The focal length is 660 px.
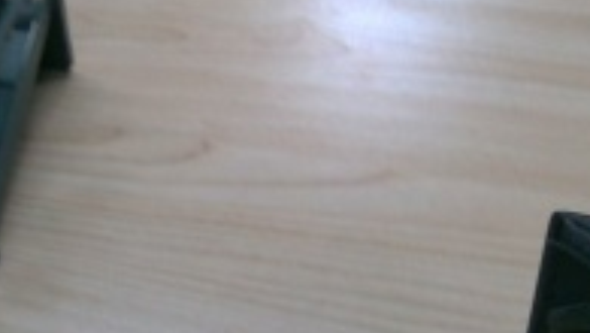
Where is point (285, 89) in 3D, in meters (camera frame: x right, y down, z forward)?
(-0.005, -0.030, 0.264)

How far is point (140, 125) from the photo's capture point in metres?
0.245

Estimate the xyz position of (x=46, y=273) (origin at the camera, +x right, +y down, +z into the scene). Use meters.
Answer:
(-0.080, 0.035, 0.201)

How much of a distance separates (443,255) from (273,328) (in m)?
0.061

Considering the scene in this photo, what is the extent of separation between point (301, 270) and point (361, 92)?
0.084 m

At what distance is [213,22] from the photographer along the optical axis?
0.285 meters

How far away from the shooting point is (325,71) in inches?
10.71

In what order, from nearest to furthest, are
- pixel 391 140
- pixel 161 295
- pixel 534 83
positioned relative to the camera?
pixel 161 295
pixel 391 140
pixel 534 83

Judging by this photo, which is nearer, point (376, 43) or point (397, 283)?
point (397, 283)

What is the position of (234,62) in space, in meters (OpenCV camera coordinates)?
(-0.025, -0.042, 0.271)

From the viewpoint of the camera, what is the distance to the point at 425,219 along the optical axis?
232mm

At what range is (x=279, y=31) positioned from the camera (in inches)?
11.23

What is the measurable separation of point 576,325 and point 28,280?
16.6 centimetres

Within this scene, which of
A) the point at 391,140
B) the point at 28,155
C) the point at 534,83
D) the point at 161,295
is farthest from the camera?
the point at 534,83

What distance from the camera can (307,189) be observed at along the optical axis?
0.234 meters

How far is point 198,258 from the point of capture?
212 mm

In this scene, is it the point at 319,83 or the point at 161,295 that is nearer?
the point at 161,295

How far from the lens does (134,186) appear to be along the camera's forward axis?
8.91 inches

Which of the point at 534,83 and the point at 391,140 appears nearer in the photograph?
the point at 391,140

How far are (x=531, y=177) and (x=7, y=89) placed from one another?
0.183 metres

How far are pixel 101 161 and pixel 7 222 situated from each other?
4.0cm

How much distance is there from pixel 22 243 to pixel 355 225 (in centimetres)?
11.2

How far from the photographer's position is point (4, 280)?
19.8 cm
